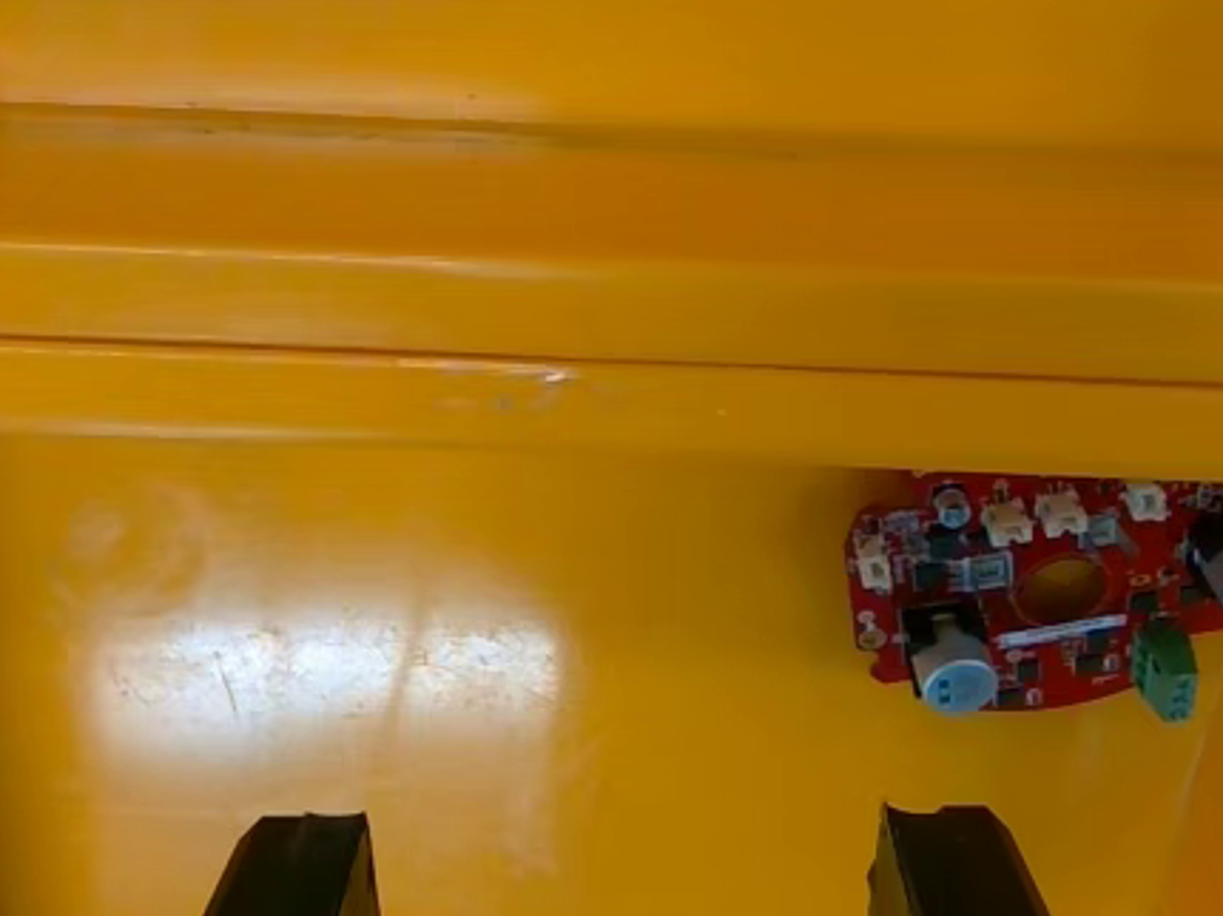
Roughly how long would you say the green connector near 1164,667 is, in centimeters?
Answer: Approximately 2.1 centimeters
